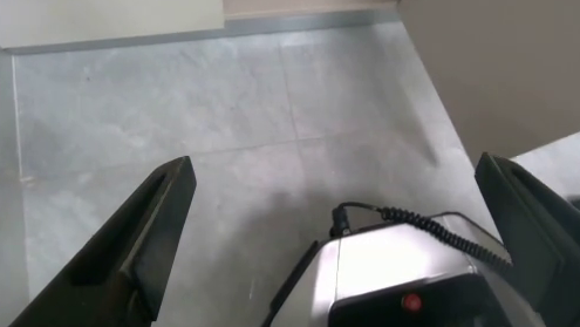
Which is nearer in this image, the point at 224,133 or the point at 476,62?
the point at 476,62

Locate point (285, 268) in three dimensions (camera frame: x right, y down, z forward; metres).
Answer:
(-0.007, 0.216, 0.771)

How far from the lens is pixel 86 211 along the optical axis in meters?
0.744

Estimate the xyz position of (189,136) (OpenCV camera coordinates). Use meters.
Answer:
(-0.205, -0.056, 0.798)

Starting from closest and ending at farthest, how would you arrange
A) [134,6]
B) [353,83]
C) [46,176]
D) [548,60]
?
[548,60] < [134,6] < [46,176] < [353,83]

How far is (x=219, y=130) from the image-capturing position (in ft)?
2.650

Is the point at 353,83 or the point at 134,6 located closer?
the point at 134,6

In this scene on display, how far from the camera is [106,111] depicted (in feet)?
2.569

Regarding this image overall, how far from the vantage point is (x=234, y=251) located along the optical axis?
0.755 meters

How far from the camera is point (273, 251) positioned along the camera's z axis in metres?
0.767

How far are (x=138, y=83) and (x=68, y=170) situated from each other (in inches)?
8.62

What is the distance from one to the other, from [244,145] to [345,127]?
22.7 cm

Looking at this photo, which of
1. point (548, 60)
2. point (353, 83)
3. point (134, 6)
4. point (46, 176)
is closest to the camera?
point (548, 60)

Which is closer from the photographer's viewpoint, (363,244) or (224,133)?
(363,244)

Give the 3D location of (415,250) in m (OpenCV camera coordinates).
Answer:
(0.189, 0.129, 0.553)

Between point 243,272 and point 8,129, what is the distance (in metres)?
0.495

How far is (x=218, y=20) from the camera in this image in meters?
0.679

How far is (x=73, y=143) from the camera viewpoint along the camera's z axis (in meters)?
0.765

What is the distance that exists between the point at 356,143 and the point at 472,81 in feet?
0.911

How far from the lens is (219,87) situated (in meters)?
0.823

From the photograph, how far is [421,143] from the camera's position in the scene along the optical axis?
86.3 cm

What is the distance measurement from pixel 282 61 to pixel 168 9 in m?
0.290

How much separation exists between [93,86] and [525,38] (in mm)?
775
